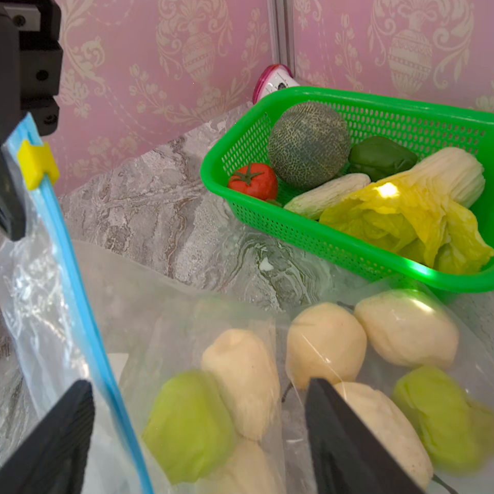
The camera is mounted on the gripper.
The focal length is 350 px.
(1) If this were one lens of a stereo pair, which would show the smaller disparity between left and right images: the melon at [310, 132] or the blue zip strip at [26, 132]?
Solution: The melon.
(2) Switching sharp focus from the blue zip strip at [26, 132] to the melon at [310, 132], should the focus distance move farther or nearer?
Solution: Farther.
(3) Between the claim that the melon at [310, 132] is further left than the blue zip strip at [26, 132] and the claim that the blue zip strip at [26, 132] is further left than the melon at [310, 132], which is mistaken, the first claim or the second claim?
Solution: The first claim.
(4) If this photo were cut into a left photo and a right photo, which one, right or left, would the blue zip strip at [26, 132] mostly be missing from?
Solution: Right.
(5) From the wrist camera's view, which side of the melon at [310, 132] faces toward the gripper: left or right?
Solution: Left.
